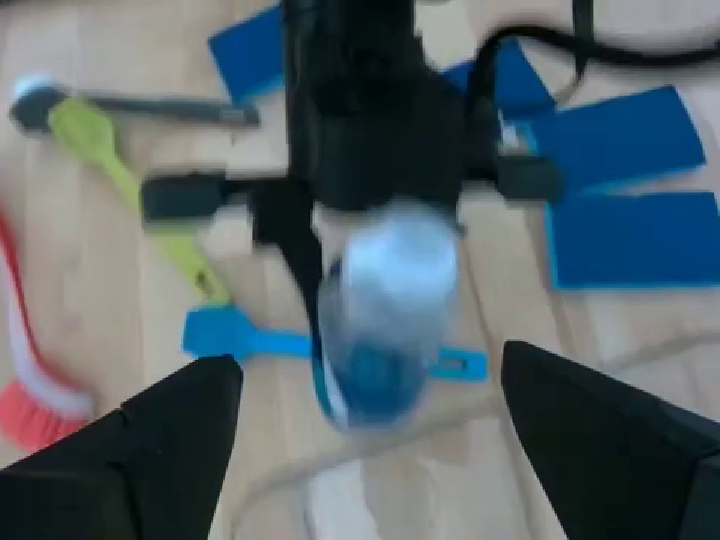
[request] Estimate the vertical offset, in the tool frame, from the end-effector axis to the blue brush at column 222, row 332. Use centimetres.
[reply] It's 8.9 centimetres down in the gripper's frame.
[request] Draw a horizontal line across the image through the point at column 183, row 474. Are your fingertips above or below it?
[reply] The fingertips appear above the point at column 183, row 474 in the image.
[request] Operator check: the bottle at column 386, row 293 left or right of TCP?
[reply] Confirmed: right.
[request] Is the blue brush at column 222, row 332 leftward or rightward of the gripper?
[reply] Looks like left.
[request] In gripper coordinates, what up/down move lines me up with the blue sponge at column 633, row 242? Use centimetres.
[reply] It's 3.0 centimetres down in the gripper's frame.
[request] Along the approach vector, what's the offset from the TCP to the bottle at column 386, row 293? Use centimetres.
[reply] 6.2 centimetres or so.
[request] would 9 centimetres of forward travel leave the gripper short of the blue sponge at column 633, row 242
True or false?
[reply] True.
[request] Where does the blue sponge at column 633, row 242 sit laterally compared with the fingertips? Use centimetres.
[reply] Estimate: 18.9 centimetres to the right.
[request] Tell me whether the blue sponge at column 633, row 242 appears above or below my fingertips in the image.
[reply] In the image, the blue sponge at column 633, row 242 is above the fingertips.
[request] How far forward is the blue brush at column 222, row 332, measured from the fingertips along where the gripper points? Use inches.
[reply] Around 7.5 inches forward.
